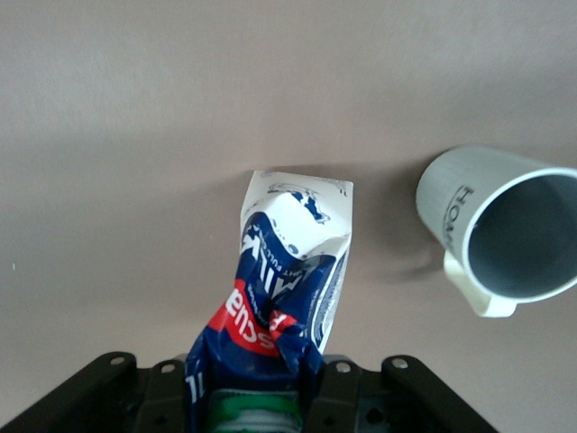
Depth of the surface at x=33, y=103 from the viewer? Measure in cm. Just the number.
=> 26.6
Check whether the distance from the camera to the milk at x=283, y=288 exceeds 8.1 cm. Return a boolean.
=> True
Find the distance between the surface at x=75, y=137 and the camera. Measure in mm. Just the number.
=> 275
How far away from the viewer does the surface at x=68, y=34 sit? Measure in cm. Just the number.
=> 24.9
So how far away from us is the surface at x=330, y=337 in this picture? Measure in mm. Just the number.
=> 339
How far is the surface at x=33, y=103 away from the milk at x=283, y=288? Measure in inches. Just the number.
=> 10.4
